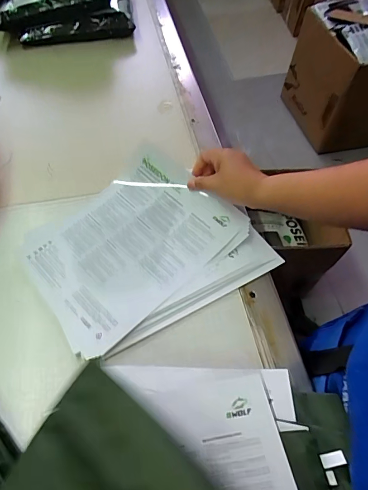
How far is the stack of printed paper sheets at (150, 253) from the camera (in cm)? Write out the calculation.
Endpoints: (71, 350), (241, 210)
Actual span ≈ 32.1 cm
Span in the image = √((241 - 71)² + (350 - 210)²) = 220 px
Focal length ≈ 360 px
Depth = focal length × actual span / span in the image = 360 × 32.1 / 220 = 52.5 cm
